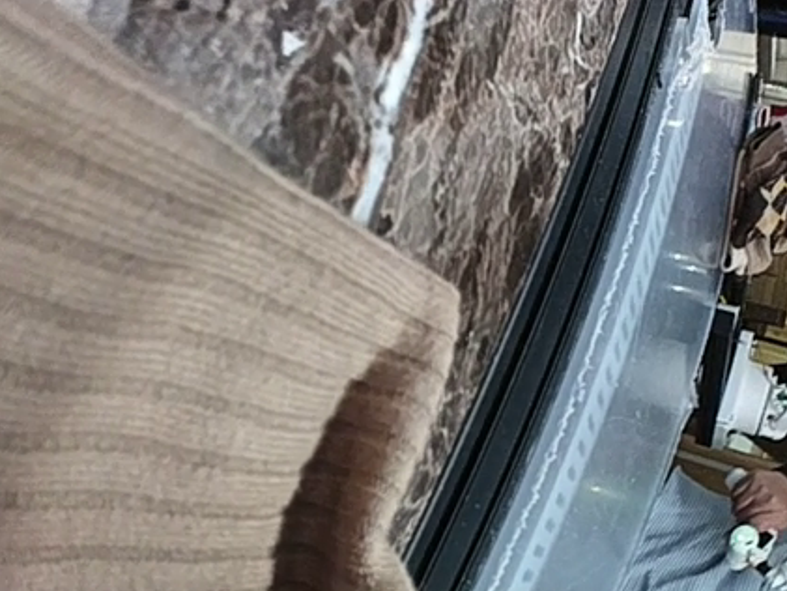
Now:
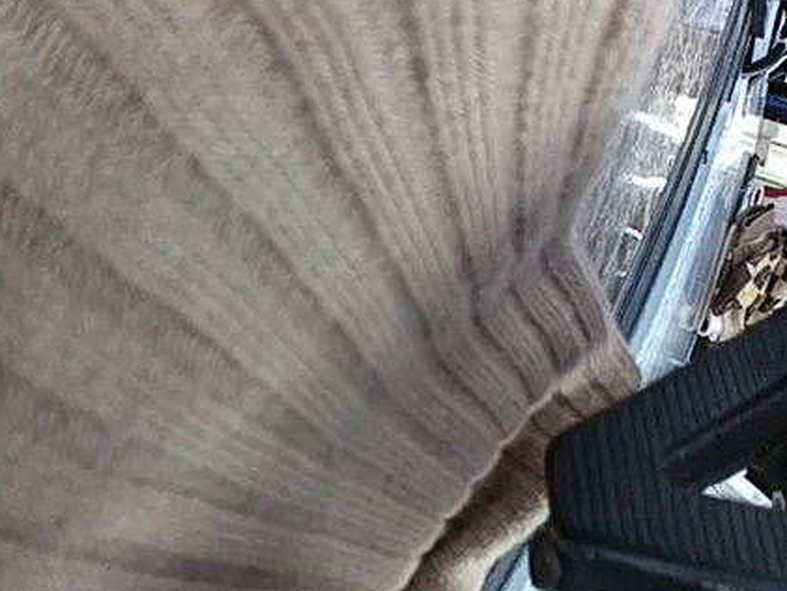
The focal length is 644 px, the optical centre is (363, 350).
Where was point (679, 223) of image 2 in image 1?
[635, 159]
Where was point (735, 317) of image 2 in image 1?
[760, 246]
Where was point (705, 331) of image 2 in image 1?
[730, 266]
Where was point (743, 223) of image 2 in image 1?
[750, 147]
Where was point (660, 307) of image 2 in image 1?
[625, 255]
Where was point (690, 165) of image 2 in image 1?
[631, 89]
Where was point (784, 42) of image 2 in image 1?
out of view
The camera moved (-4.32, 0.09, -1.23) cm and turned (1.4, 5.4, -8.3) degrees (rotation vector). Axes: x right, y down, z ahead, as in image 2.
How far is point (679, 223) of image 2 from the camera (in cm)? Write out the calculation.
Same point in image 1: (635, 159)
Lens distortion: too large to triangulate
Depth ≈ 25.0 cm
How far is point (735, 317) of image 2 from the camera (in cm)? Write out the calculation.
Same point in image 1: (760, 246)
Lens distortion: too large to triangulate
Depth ≈ 62.8 cm
